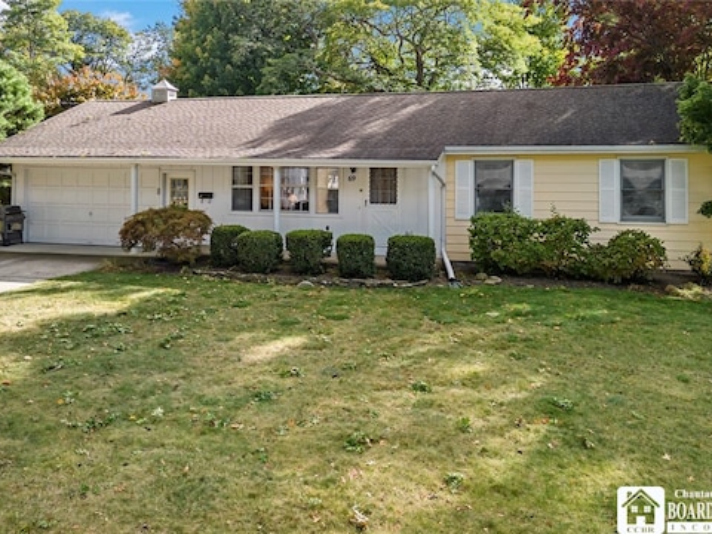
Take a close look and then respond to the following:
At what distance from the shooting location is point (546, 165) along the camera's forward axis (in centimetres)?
1215

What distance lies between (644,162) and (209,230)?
8.77 metres

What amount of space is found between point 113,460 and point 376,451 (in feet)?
5.75

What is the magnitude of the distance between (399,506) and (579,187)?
32.8 ft

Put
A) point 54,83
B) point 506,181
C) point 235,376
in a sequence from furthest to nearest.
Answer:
point 54,83 → point 506,181 → point 235,376

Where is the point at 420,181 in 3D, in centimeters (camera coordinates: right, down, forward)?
(137, -183, 1286)

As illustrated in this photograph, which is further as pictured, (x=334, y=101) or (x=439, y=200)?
(x=334, y=101)

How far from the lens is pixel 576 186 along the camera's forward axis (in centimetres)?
1206

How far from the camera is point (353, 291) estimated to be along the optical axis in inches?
385

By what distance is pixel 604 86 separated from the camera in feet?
46.7

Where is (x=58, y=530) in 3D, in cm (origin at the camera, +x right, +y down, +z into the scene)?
(-159, 141, 314)

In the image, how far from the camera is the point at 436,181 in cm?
1258

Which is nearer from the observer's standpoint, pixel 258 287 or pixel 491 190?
pixel 258 287

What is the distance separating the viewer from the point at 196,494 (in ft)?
11.5

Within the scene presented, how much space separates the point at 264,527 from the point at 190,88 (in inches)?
1071

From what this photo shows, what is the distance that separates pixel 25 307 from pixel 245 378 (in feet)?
14.3

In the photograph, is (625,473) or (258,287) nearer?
(625,473)

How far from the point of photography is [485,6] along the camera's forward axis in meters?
23.5

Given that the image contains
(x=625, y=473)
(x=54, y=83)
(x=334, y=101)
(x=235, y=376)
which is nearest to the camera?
(x=625, y=473)

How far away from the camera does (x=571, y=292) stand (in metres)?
9.72

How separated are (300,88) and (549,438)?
22877 millimetres

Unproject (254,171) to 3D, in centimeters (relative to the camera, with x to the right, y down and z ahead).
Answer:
(-237, -223, 1382)

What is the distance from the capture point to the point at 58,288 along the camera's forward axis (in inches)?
369
